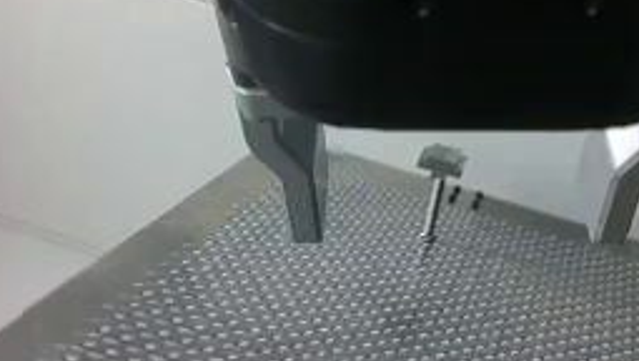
In camera coordinates, the point at (x=146, y=149) has a depth of 175.6cm.
The distance from the camera to the thin post @ (x=437, y=196) comes out to 80.6cm.
Of the two, the point at (x=3, y=48) and the point at (x=489, y=337), the one nearest the camera is the point at (x=489, y=337).
Along the camera's viewing axis, the point at (x=149, y=169) is 177.6cm out.
